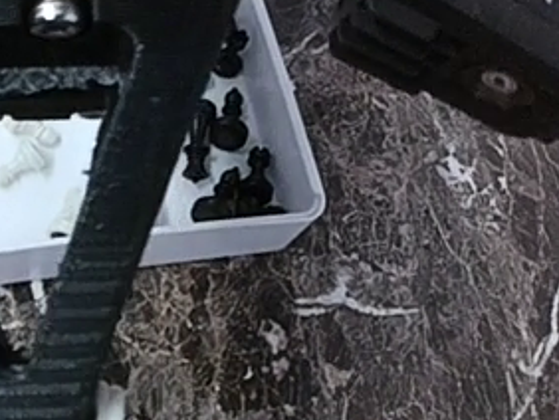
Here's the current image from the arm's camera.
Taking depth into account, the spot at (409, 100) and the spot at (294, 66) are 3 inches apart.
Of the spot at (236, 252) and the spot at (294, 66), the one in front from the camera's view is the spot at (236, 252).
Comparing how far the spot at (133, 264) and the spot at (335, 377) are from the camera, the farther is the spot at (335, 377).
